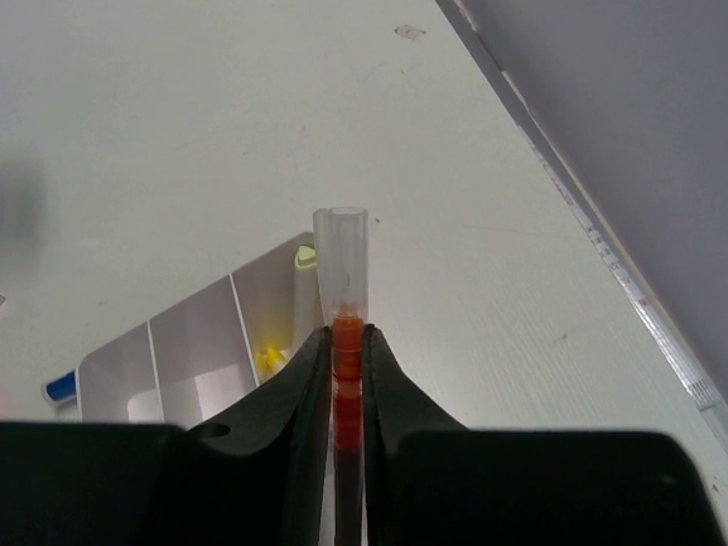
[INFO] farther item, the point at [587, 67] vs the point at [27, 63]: The point at [27, 63]
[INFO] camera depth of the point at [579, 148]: 0.450 m
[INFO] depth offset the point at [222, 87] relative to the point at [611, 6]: 0.128 m
